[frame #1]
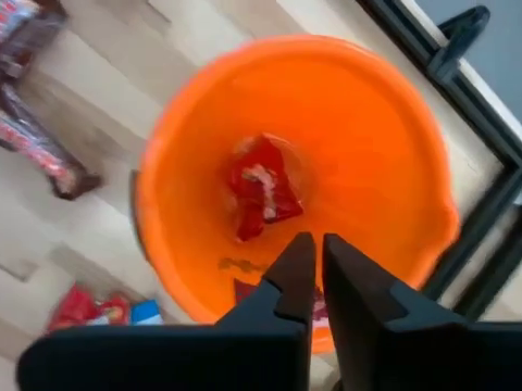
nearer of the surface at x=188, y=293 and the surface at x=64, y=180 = surface at x=188, y=293
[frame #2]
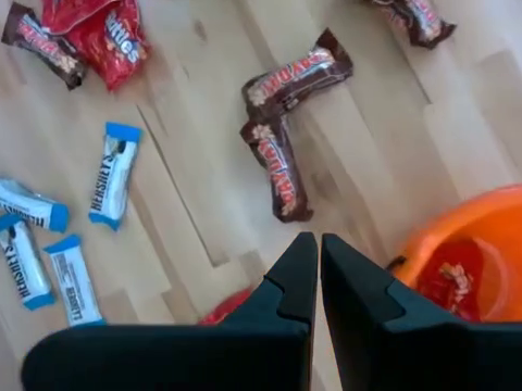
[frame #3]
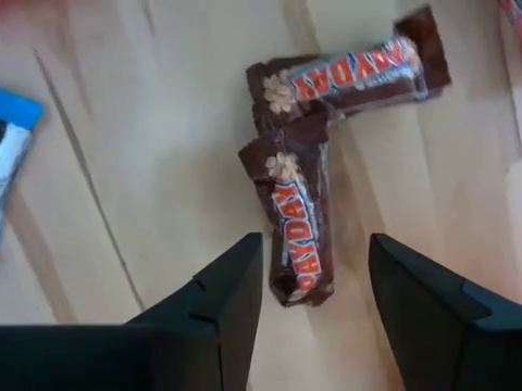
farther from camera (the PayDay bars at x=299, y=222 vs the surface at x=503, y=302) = PayDay bars at x=299, y=222
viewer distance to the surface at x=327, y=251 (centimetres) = 16.8
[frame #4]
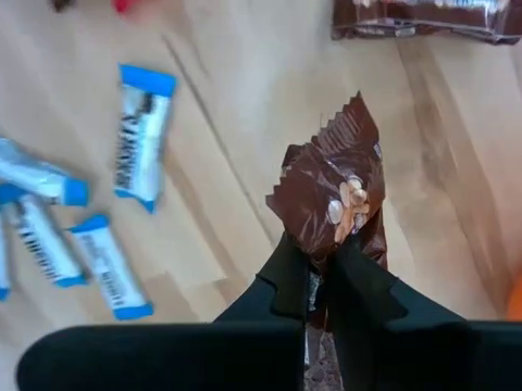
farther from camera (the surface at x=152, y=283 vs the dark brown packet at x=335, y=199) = surface at x=152, y=283
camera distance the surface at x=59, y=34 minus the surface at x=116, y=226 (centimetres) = -4.4
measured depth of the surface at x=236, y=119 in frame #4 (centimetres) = 22.5
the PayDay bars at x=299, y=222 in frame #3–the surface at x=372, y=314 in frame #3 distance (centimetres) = 8.9
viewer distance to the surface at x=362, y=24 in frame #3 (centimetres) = 17.4
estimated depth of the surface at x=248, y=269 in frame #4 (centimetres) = 26.4
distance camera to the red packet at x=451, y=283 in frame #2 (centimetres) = 26.0
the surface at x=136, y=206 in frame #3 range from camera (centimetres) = 18.9
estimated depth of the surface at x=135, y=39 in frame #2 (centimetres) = 31.4
